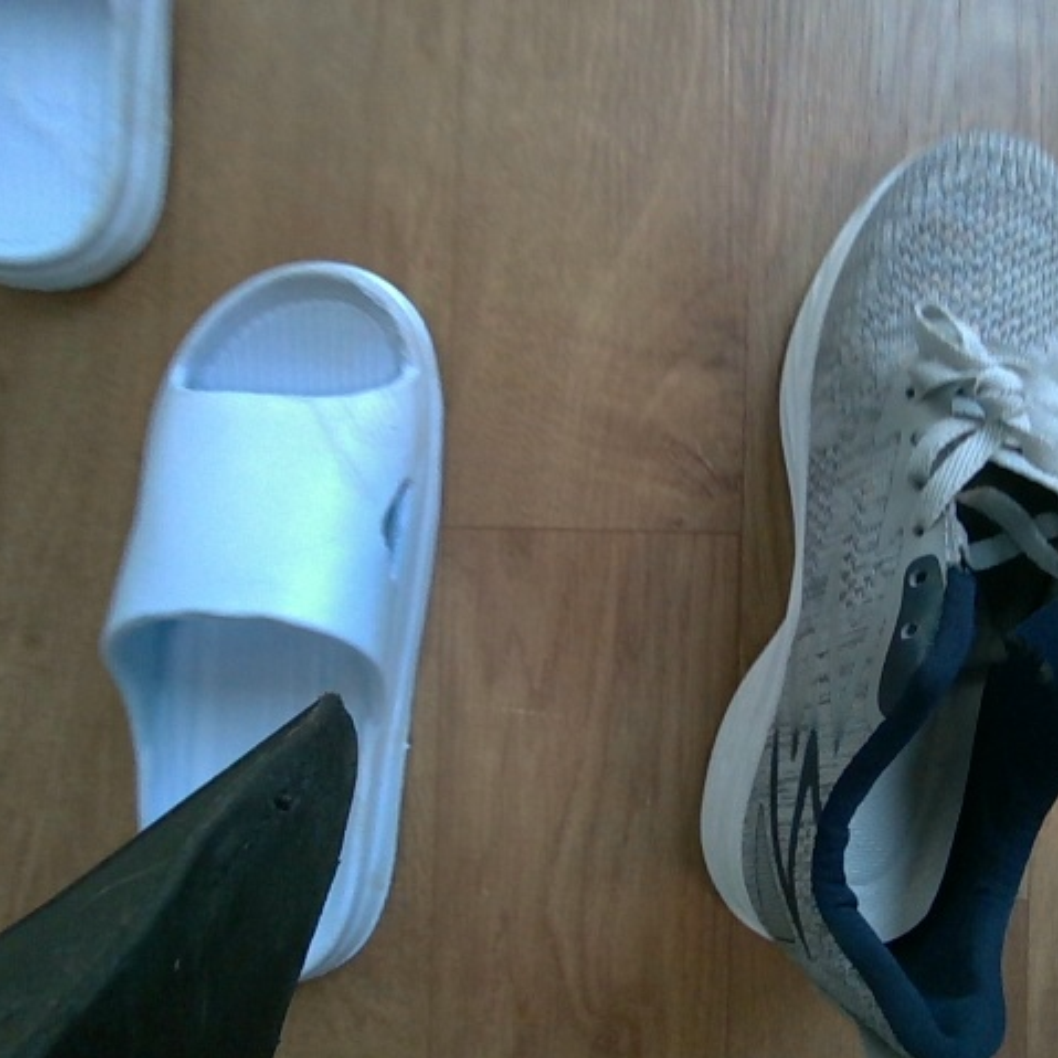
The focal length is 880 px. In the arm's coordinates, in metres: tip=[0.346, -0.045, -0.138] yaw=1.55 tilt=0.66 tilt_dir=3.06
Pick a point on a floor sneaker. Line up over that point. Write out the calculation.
Floor sneaker: pixel (869, 509)
Going straight down, the gripper lands at: (611, 680)
Gap right in the image ≈ 0.065 m
Gap up in the image ≈ 0.050 m
Image right, in the arm's axes = (cos(yaw), sin(yaw)) = (cos(1.55), sin(1.55)) = (0.021, 1.000)
Image up, in the arm's axes = (-sin(yaw), cos(yaw)) = (-1.000, 0.021)
Move = gap right × image right + gap up × image up = 0.065 × (0.021, 1.000) + 0.050 × (-1.000, 0.021) = (-0.049, 0.066) m
Goal = tip + move = (0.346, -0.045) + (-0.049, 0.066) = (0.297, 0.021) m
Distance to move = √((-0.049)² + 0.066²) = 0.082 m
Lined up already (within 0.02 m)? 0.082 ≥ 0.02, so no
